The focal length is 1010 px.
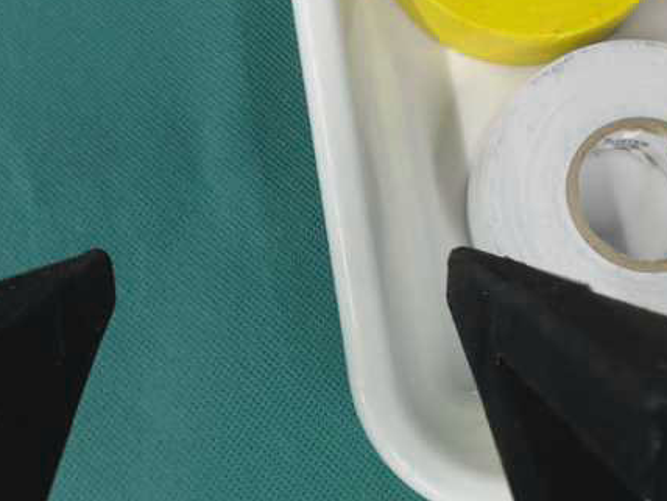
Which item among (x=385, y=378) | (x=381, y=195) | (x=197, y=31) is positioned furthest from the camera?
(x=197, y=31)

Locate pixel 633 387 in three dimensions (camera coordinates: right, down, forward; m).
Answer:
(0.027, 0.012, 0.092)

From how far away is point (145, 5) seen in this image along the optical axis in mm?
263

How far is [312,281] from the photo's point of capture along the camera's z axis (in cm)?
25.0

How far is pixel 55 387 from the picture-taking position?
0.435 ft

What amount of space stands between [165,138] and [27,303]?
0.462ft

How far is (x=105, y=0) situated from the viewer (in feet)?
0.86

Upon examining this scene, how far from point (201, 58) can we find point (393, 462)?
11.8 centimetres

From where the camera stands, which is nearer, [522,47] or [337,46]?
[337,46]

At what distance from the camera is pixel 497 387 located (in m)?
0.14

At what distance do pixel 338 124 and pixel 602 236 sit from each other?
80 millimetres

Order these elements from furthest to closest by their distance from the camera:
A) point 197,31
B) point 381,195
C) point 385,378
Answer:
1. point 197,31
2. point 381,195
3. point 385,378

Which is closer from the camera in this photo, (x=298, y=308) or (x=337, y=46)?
(x=337, y=46)

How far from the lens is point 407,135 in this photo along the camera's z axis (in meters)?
0.26

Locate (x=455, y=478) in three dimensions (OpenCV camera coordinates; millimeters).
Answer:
(24, 45, 202)

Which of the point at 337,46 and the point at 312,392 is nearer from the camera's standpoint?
the point at 337,46

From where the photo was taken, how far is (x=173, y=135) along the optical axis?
256mm

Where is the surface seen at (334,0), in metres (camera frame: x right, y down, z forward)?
(0.000, -0.054, 0.219)

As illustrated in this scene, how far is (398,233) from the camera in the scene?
246 millimetres

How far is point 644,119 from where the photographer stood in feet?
0.79

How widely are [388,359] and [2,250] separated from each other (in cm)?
10.6

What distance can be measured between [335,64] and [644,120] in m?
0.08

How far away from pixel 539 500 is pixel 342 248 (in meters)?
0.10
